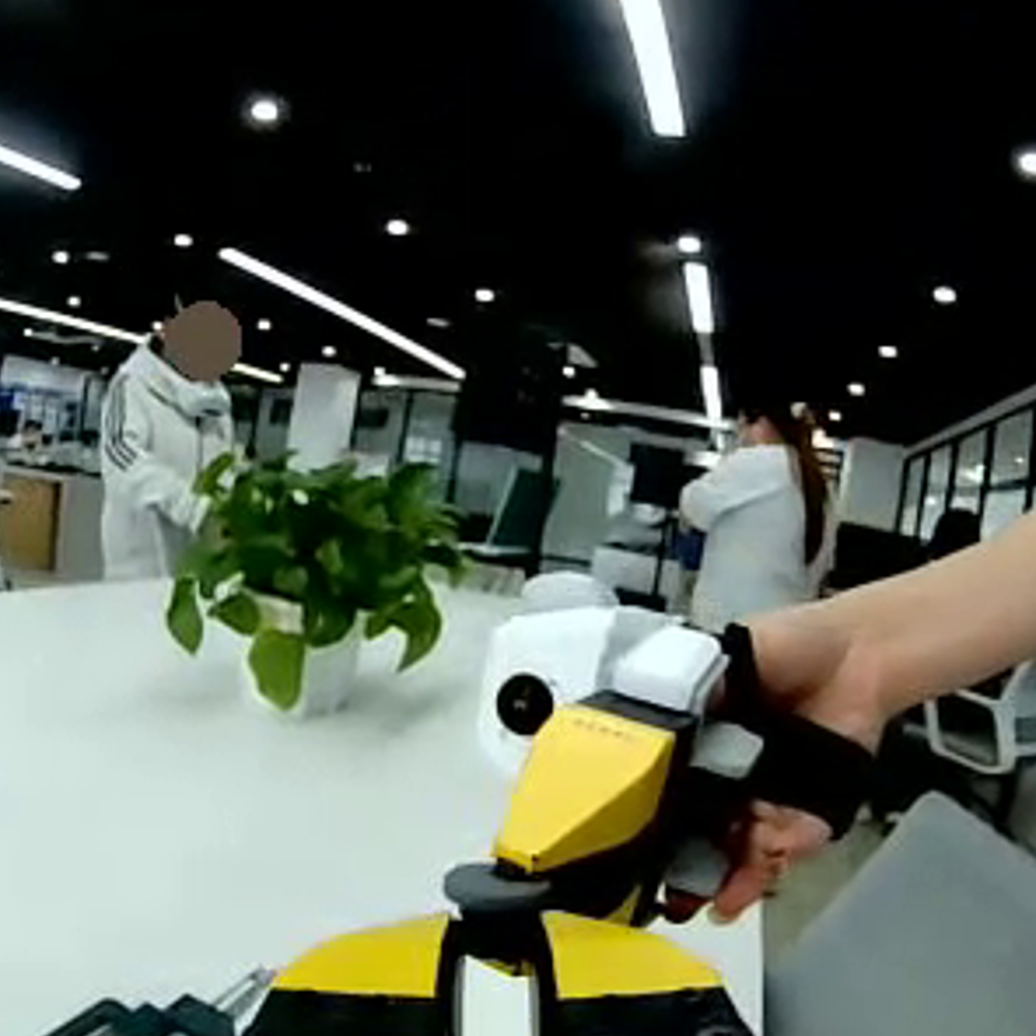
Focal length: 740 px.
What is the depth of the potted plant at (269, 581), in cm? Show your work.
Actual size ≈ 28.8 cm
Edges: (174, 576), (433, 591)
Size in pixels = √((433 - 174)² + (591 - 576)²) = 259 px
Distance = focal length · actual size / size in pixels = 740 · 28.8 / 259 = 82.3 cm
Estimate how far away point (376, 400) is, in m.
5.348
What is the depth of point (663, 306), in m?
5.018
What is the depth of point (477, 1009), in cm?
36.7
